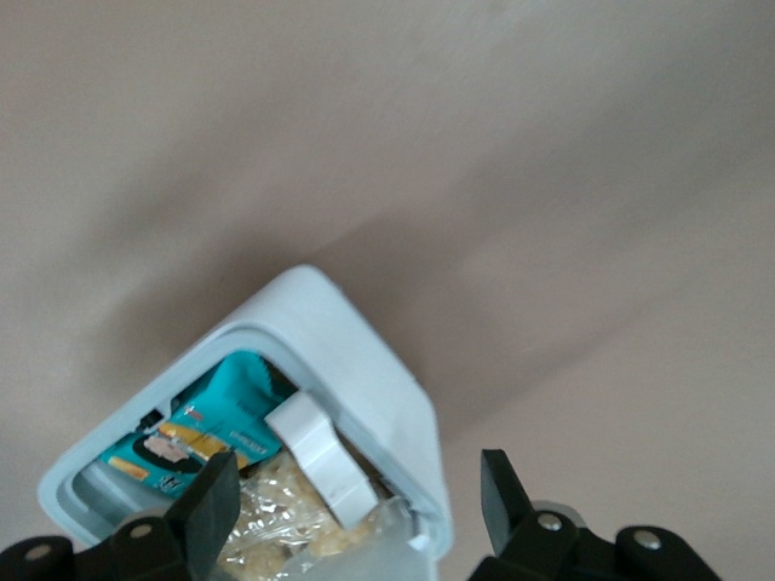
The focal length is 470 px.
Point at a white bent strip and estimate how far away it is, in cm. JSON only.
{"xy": [317, 466], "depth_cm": 18.1}
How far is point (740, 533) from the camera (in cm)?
33.0
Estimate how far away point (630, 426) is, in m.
0.311
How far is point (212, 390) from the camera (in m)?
0.191
